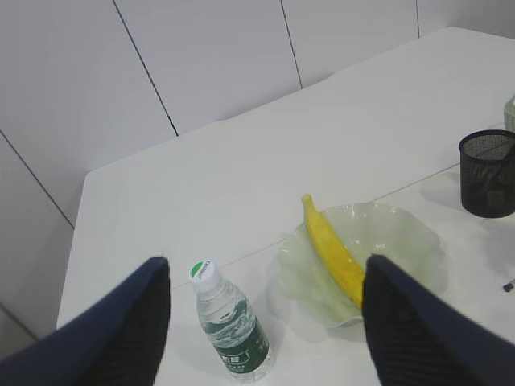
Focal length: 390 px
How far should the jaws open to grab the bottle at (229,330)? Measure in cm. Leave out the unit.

5.8

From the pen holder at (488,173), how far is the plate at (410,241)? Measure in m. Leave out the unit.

0.140

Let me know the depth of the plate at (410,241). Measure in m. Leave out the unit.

0.545

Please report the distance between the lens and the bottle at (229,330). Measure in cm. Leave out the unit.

42.9

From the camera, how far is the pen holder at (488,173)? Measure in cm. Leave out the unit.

54.3

